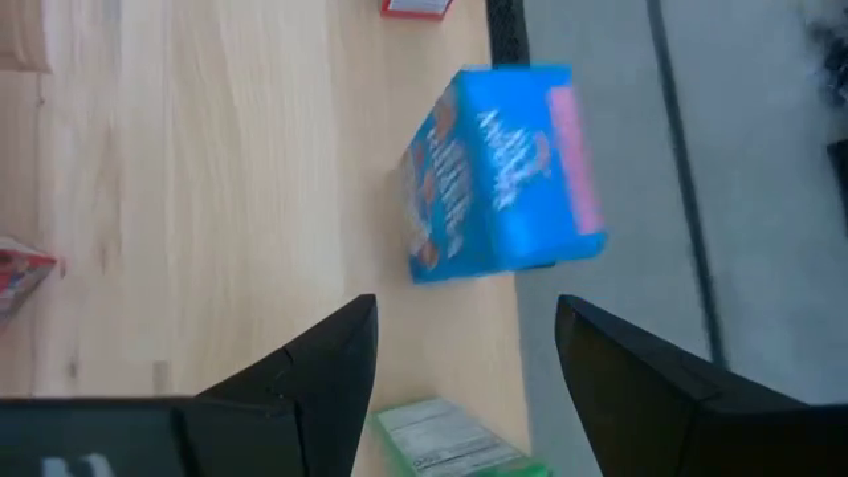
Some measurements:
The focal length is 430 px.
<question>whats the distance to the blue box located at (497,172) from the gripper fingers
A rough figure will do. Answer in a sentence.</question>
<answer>Measured at the fingertips, my distance to the blue box located at (497,172) is 2 in.</answer>
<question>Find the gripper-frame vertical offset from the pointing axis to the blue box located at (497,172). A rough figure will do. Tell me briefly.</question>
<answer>You'd move 1 in up.</answer>
